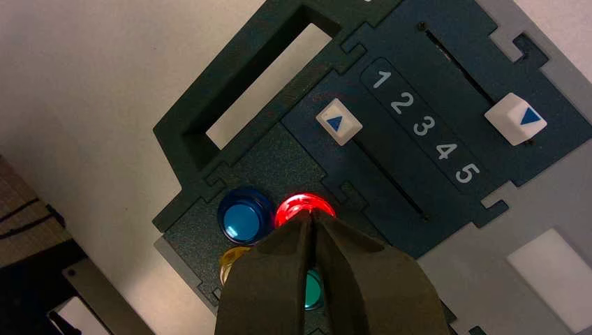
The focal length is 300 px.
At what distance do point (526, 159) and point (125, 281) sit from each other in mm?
338

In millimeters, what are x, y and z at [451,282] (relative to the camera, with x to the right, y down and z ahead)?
(79, 59, 148)

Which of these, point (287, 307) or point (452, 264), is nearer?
point (287, 307)

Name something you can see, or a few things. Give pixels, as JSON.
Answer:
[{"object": "lit button", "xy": [296, 206]}]

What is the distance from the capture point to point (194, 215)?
169 millimetres

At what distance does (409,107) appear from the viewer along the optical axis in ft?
0.45

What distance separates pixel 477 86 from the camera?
0.434 feet

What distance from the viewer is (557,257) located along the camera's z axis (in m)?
0.14

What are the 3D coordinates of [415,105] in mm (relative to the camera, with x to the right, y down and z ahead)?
(56, -28, 137)

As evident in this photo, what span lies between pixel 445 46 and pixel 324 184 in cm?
8.4

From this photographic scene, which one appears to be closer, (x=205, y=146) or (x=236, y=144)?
(x=236, y=144)

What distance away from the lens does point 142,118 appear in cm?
26.2

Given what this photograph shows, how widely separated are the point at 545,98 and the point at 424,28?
0.06 meters

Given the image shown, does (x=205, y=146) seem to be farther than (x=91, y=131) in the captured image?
No

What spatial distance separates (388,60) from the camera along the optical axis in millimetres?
137

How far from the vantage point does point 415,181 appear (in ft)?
0.47

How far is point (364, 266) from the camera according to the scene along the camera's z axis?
7.9 centimetres

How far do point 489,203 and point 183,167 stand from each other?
0.16 meters
